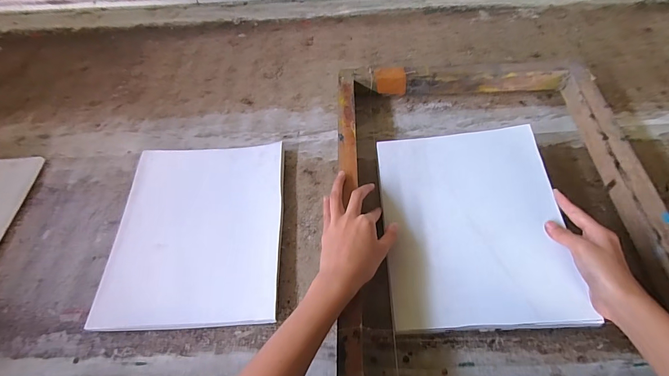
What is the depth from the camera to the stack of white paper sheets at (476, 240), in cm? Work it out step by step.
Opposite edges: (392, 315), (603, 317)
True size across the line of sight: about 27.3 cm
Size in the image = sqrt((603 - 392)^2 + (317 - 315)^2) = 211 px
Focal length: about 350 px
Distance from the camera = focal length * true size / size in the image = 350 * 27.3 / 211 = 45.3 cm
